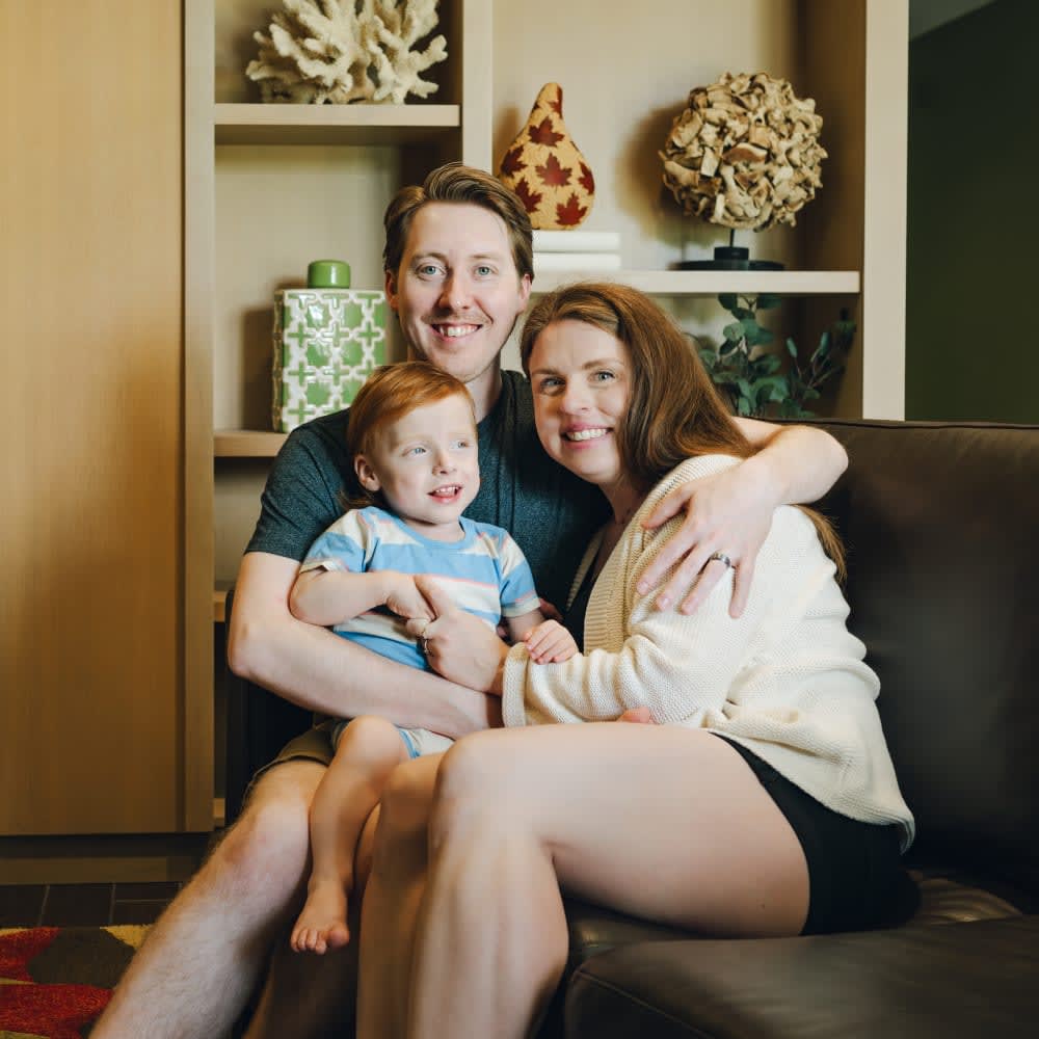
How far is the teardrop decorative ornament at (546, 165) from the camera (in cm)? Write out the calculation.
Edges: (537, 94), (584, 222)
Real size ≈ 28.9 cm
Size in pixels = sqrt((584 - 537)^2 + (222 - 94)^2) = 136 px
Focal length ≈ 1260 px
Depth = focal length * real size / size in pixels = 1260 * 28.9 / 136 = 267.8 cm
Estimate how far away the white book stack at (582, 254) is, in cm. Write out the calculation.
Edges: (533, 251), (620, 251)
Real size ≈ 18.9 cm
Size in pixels = 620 - 533 = 87 px
Depth = focal length * real size / size in pixels = 1260 * 18.9 / 87 = 273.7 cm
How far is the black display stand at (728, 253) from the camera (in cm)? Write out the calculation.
Edges: (672, 266), (783, 265)
Real size ≈ 25.1 cm
Size in pixels = sqrt((783 - 672)^2 + (266 - 265)^2) = 111 px
Depth = focal length * real size / size in pixels = 1260 * 25.1 / 111 = 284.9 cm
